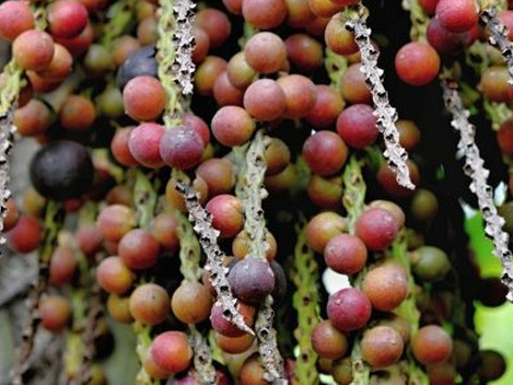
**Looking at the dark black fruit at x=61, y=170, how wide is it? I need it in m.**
0.019 m.

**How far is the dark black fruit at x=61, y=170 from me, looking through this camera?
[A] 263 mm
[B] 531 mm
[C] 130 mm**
B

